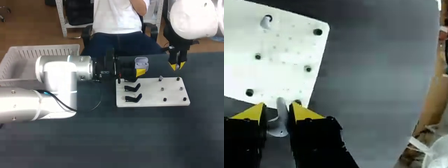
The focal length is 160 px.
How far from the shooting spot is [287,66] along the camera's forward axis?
23.9 centimetres

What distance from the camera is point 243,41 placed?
0.657 ft

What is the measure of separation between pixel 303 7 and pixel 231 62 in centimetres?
14.8

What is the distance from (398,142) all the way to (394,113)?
125 millimetres

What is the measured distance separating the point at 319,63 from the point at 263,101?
11.2cm

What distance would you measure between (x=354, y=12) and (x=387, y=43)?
10.2 centimetres

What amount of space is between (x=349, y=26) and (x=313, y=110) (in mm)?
163

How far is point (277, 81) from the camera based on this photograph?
0.239m

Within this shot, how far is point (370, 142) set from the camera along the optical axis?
37.8 cm

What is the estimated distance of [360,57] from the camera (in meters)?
0.297

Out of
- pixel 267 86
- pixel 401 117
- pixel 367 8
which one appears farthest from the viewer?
pixel 401 117

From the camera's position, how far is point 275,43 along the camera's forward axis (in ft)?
0.725

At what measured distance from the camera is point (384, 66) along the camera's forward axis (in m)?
0.329

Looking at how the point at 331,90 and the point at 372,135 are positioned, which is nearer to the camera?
the point at 331,90

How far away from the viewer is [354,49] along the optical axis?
0.288 meters

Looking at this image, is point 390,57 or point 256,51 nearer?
point 256,51

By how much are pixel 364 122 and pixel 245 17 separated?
0.314 m

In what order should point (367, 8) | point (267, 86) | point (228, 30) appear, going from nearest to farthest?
point (228, 30)
point (267, 86)
point (367, 8)

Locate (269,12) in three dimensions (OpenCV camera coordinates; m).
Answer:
(-0.098, -0.108, 0.204)

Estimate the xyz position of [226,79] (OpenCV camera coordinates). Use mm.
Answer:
(-167, 0, 205)

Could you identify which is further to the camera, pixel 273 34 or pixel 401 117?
pixel 401 117

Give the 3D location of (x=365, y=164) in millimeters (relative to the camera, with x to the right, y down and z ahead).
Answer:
(100, 228, 404)

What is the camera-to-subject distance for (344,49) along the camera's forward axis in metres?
0.279
